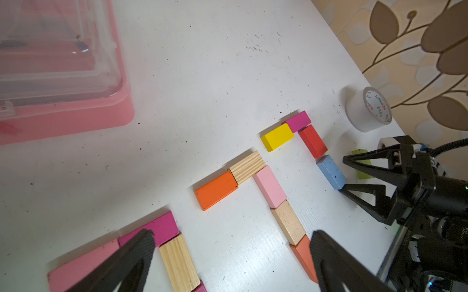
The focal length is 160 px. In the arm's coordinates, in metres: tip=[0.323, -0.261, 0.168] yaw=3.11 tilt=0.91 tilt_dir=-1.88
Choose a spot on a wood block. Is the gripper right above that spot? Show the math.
Wood block: pixel (184, 278)
Going straight down, the gripper lands at: (197, 226)
Gap right in the picture ≈ -0.011 m
Gap up in the picture ≈ -0.051 m
Picture right, in the arm's axes = (cos(yaw), sin(yaw)) = (cos(3.11), sin(3.11)) = (-1.000, 0.032)
Picture up, in the arm's axes = (-sin(yaw), cos(yaw)) = (-0.032, -1.000)
Move = gap right × picture right + gap up × picture up = -0.011 × (-1.000, 0.032) + (-0.051) × (-0.032, -1.000) = (0.013, 0.051) m
Goal = tip + move = (0.323, -0.261) + (0.013, 0.051) = (0.336, -0.210) m
Length of the move = √(0.013² + 0.051²) = 0.053 m
Lined up (within 0.02 m)? 0.053 ≥ 0.02, so no
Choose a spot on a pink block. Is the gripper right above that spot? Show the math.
Pink block: pixel (265, 179)
Going straight down, the gripper lands at: (197, 226)
Gap right in the picture ≈ 0.103 m
Gap up in the picture ≈ 0.063 m
Picture right, in the arm's axes = (cos(yaw), sin(yaw)) = (cos(3.11), sin(3.11)) = (-1.000, 0.032)
Picture up, in the arm's axes = (-sin(yaw), cos(yaw)) = (-0.032, -1.000)
Move = gap right × picture right + gap up × picture up = 0.103 × (-1.000, 0.032) + 0.063 × (-0.032, -1.000) = (-0.105, -0.060) m
Goal = tip + move = (0.323, -0.261) + (-0.105, -0.060) = (0.218, -0.321) m
Length of the move = √((-0.105)² + (-0.060)²) = 0.121 m
Lined up (within 0.02 m)? 0.121 ≥ 0.02, so no
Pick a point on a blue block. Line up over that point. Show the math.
Blue block: pixel (327, 165)
Going straight down, the gripper lands at: (197, 226)
Gap right in the picture ≈ 0.244 m
Gap up in the picture ≈ 0.099 m
Picture right, in the arm's axes = (cos(yaw), sin(yaw)) = (cos(3.11), sin(3.11)) = (-1.000, 0.032)
Picture up, in the arm's axes = (-sin(yaw), cos(yaw)) = (-0.032, -1.000)
Move = gap right × picture right + gap up × picture up = 0.244 × (-1.000, 0.032) + 0.099 × (-0.032, -1.000) = (-0.247, -0.091) m
Goal = tip + move = (0.323, -0.261) + (-0.247, -0.091) = (0.076, -0.352) m
Length of the move = √((-0.247)² + (-0.091)²) = 0.263 m
Lined up before the move (within 0.02 m)? 0.263 ≥ 0.02, so no
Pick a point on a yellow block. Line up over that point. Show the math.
Yellow block: pixel (281, 134)
Going straight down, the gripper lands at: (197, 226)
Gap right in the picture ≈ 0.142 m
Gap up in the picture ≈ 0.145 m
Picture right, in the arm's axes = (cos(yaw), sin(yaw)) = (cos(3.11), sin(3.11)) = (-1.000, 0.032)
Picture up, in the arm's axes = (-sin(yaw), cos(yaw)) = (-0.032, -1.000)
Move = gap right × picture right + gap up × picture up = 0.142 × (-1.000, 0.032) + 0.145 × (-0.032, -1.000) = (-0.147, -0.140) m
Goal = tip + move = (0.323, -0.261) + (-0.147, -0.140) = (0.176, -0.401) m
Length of the move = √((-0.147)² + (-0.140)²) = 0.203 m
Lined up before the move (within 0.02 m)? 0.203 ≥ 0.02, so no
